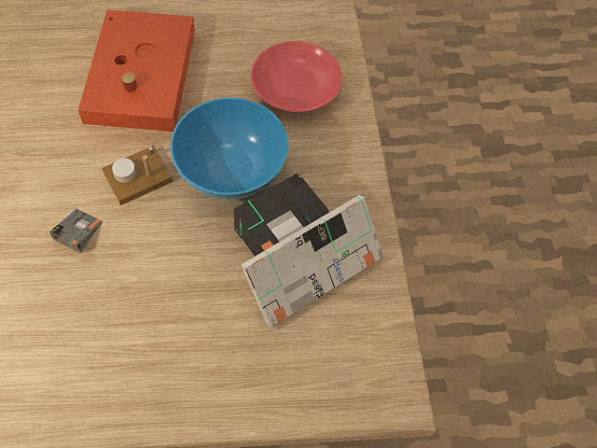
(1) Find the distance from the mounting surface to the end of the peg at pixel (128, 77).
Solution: 2.0 cm.
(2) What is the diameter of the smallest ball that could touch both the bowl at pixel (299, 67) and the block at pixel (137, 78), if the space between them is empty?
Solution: 9.9 cm.
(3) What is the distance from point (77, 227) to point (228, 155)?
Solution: 22.8 cm.
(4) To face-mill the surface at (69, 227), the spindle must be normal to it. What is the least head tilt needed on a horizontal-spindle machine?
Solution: 67°.
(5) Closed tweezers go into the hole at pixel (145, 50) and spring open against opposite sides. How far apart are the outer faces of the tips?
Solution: 3.1 cm.
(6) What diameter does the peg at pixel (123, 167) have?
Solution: 3.0 cm.
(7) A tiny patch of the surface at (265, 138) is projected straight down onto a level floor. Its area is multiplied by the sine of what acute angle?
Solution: 37°.
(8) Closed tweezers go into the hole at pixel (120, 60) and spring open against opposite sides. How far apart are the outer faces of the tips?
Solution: 1.9 cm.
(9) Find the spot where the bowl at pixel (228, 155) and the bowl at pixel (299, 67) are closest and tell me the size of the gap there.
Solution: 3.8 cm.
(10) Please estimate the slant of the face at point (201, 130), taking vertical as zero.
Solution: 34°.
